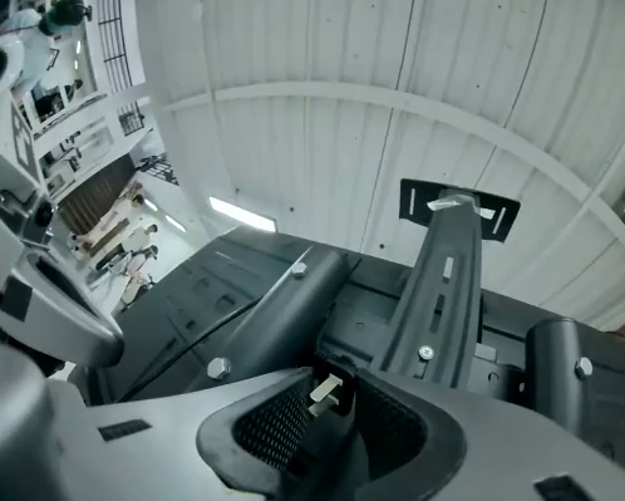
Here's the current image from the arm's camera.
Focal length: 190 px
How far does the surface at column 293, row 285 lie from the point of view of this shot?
5.8 inches, roughly.
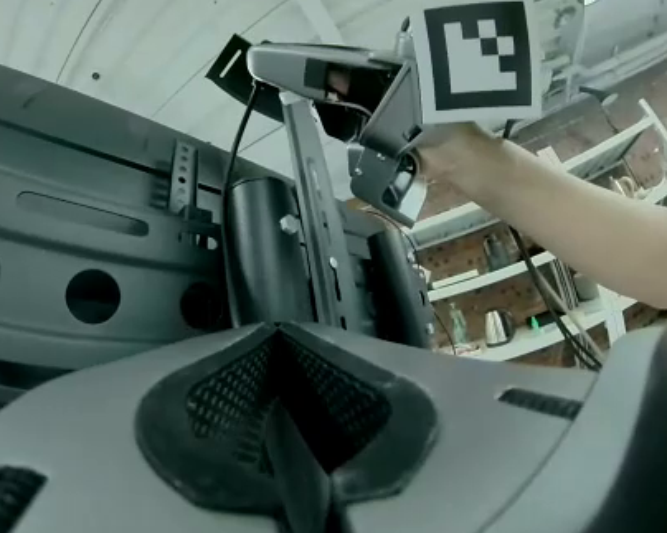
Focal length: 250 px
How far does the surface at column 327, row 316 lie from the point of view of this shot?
9.7 inches, roughly.
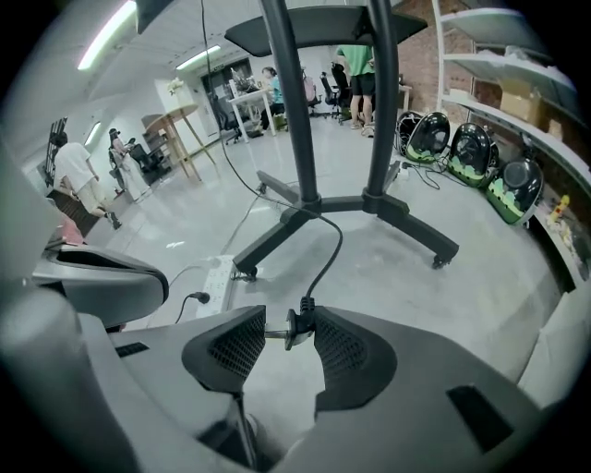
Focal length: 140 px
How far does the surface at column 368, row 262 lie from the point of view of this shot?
15.3 inches, roughly.
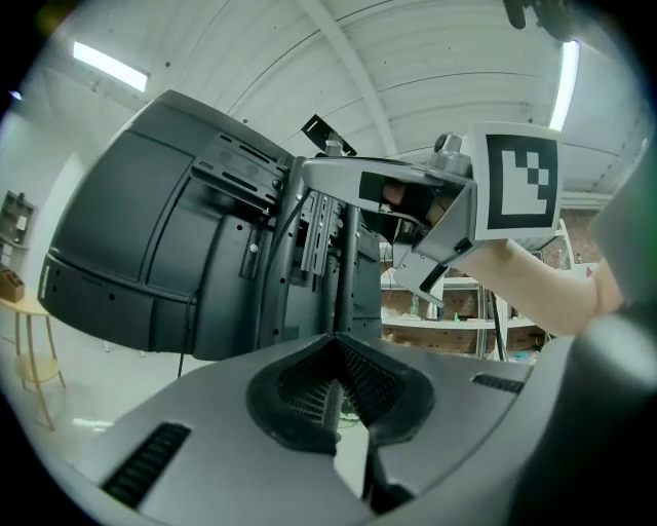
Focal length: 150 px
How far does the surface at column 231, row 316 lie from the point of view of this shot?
10.9 inches, roughly.
